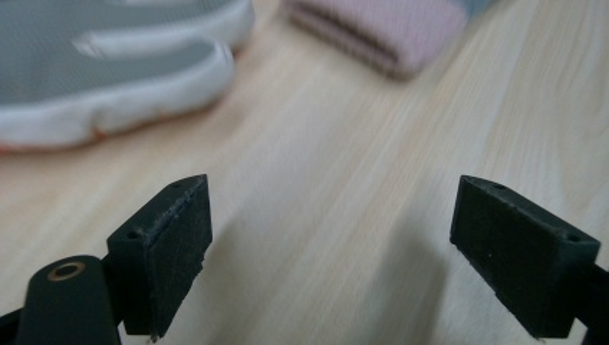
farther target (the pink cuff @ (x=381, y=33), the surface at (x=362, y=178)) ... pink cuff @ (x=381, y=33)
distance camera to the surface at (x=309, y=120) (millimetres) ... 145
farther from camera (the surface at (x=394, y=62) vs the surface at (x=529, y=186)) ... surface at (x=394, y=62)
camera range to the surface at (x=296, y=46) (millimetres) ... 169
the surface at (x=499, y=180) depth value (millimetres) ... 131
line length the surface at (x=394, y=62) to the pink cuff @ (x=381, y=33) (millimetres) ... 16
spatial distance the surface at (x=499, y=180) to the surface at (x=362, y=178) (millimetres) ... 58
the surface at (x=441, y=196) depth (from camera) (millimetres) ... 127
